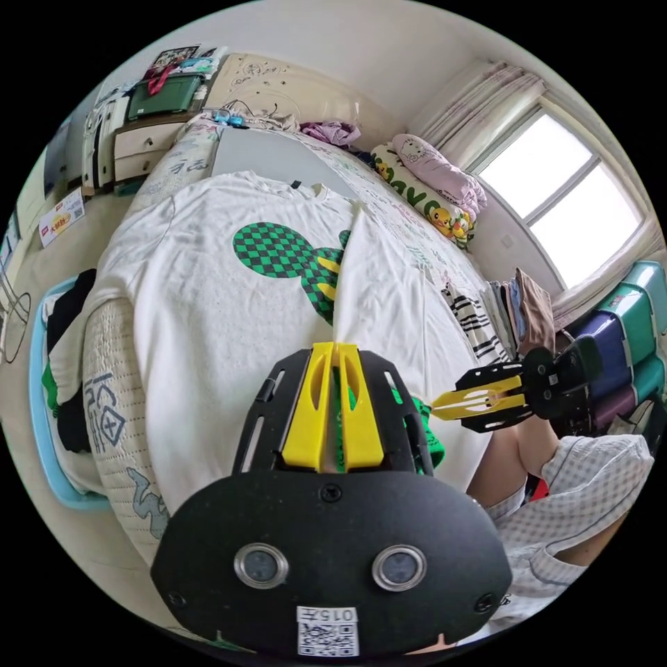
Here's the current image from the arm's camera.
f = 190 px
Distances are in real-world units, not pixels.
Based on this photo, what's the distance between the spot at (335, 199) and the spot at (165, 376)? Close to 609 mm.
Based on this photo, what's the distance between the spot at (226, 400) and the spot at (351, 238)? Close to 399 mm.
Based on this photo, what's the distance between the spot at (479, 263) and the spot at (361, 456)? Close to 2229 mm.
